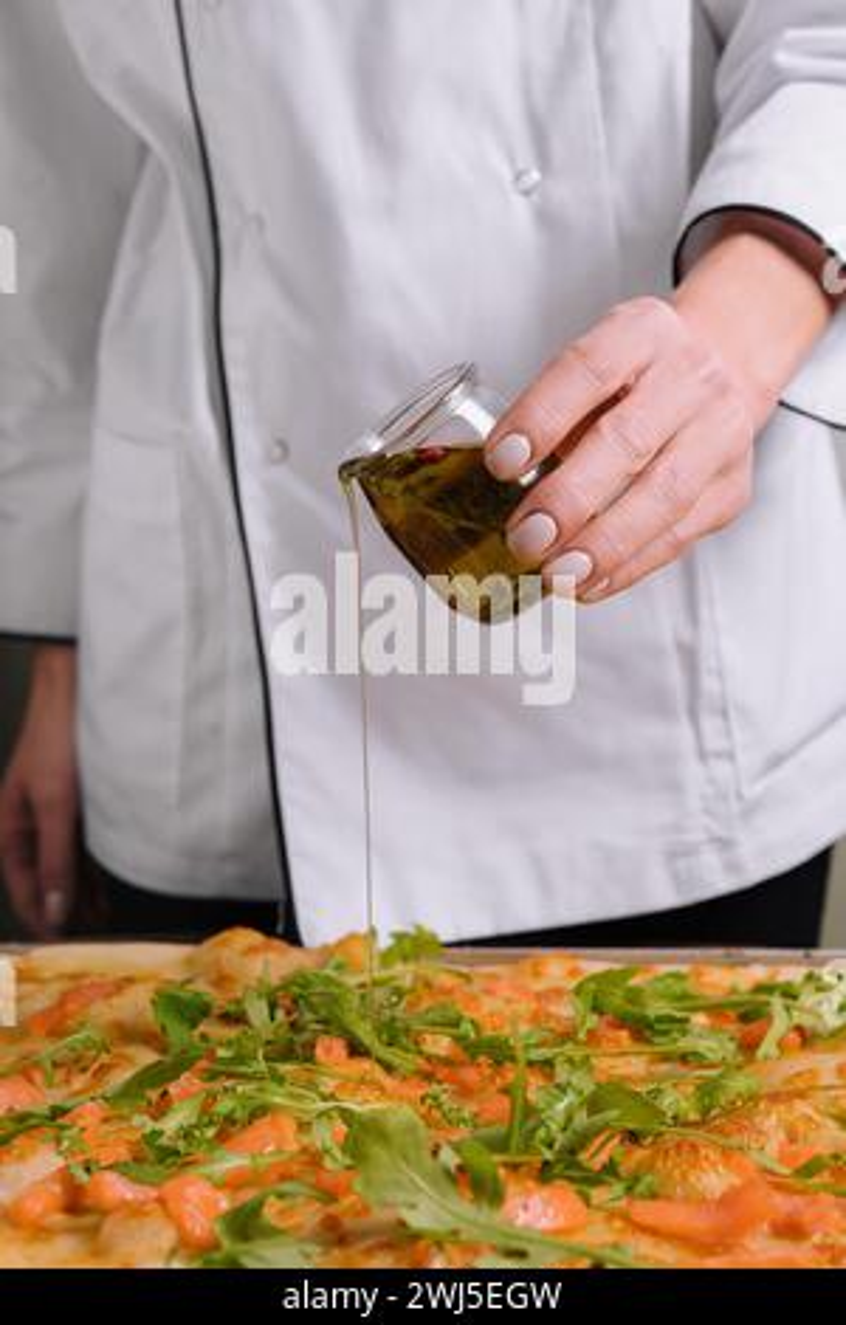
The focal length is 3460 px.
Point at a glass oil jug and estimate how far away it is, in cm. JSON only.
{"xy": [449, 494], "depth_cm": 101.0}
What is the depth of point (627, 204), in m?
1.192
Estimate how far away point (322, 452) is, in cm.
123.2
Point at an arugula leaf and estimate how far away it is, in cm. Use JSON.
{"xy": [438, 1196], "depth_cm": 89.3}
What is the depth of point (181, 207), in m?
1.242
